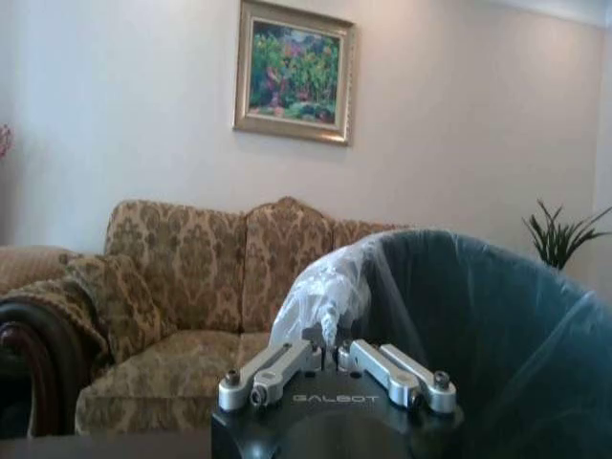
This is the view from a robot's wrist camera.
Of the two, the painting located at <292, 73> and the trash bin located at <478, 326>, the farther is the painting.
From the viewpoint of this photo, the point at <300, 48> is 2.2 meters away.
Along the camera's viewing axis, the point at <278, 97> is 2.2 meters out.
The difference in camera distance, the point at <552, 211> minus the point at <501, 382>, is 2.3 meters.
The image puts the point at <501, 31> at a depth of 2.5 meters.
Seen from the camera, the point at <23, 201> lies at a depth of 1.9 meters.
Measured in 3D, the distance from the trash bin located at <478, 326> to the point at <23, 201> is 2.5 meters.
